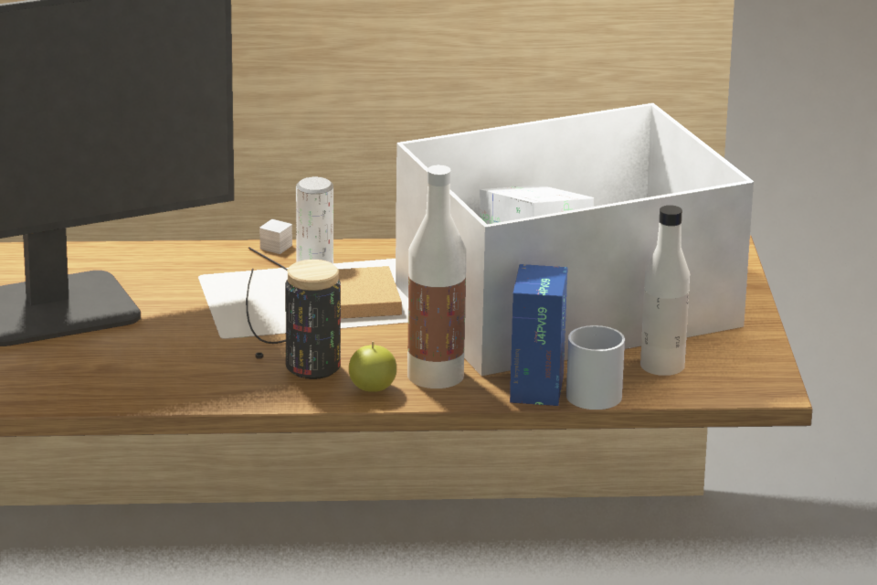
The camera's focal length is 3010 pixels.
**Estimate the camera's range to the mug at (595, 367). (Unit: m)**
3.93 metres

**Judging from the image, how far is the jar at (312, 319) from the mug at (595, 367) (m)?**
0.38 metres

**Ranking the box at (538, 335) and the spot at (101, 236) by distance from the camera, which comes out farther?**
The spot at (101, 236)

**Depth to the cube at (275, 236), please. (Unit: m)**
4.36 metres

**Is the jar at (312, 319) nearer than 2.2 metres to the camera or not?**
Nope

**So how far is the spot at (660, 298) from the spot at (611, 268) (m)?**
0.09 metres

